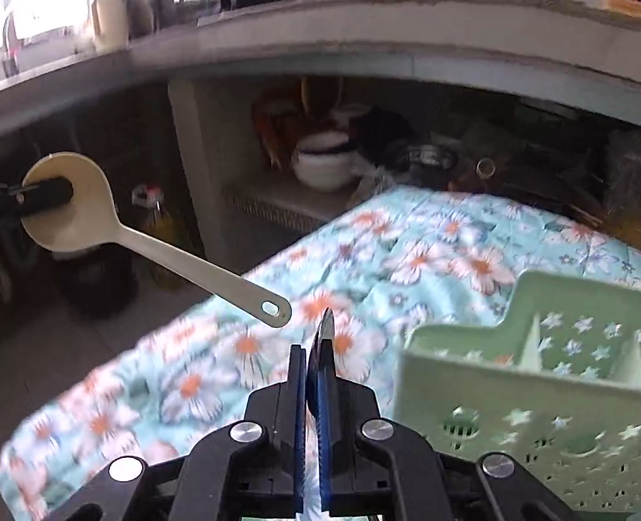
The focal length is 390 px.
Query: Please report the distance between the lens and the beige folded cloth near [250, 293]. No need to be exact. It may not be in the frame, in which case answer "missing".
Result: missing
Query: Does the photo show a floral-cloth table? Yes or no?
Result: Yes.
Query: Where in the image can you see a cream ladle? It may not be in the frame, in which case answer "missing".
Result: [85, 217]
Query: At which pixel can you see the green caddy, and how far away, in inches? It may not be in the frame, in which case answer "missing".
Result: [584, 400], 5 in
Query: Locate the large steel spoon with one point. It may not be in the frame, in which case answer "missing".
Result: missing
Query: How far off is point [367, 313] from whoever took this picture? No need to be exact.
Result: 13 in.
